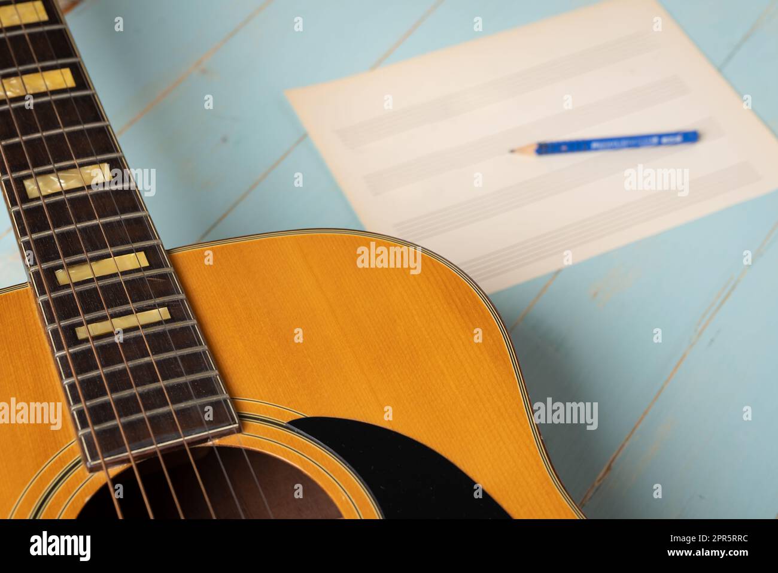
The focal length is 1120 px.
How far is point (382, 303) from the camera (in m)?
0.491
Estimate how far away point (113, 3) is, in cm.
69.0
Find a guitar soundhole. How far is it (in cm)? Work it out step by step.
Pixel: (216, 486)
Endpoints: (93, 495), (321, 488)
Span in pixels = √((321 − 93)² + (495 − 488)²) = 228 px
Physical span ≈ 9.7 cm
Distance = focal length × physical span / span in pixels = 1120 × 9.7 / 228 = 47.6 cm
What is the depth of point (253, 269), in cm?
49.9
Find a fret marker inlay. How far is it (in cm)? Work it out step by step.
Pixel: (123, 322)
Endpoints: (75, 334), (170, 312)
Span in pixels = √((170 − 75)² + (334 − 312)²) = 98 px
Physical span ≈ 4.1 cm
Distance = focal length × physical span / span in pixels = 1120 × 4.1 / 98 = 46.9 cm
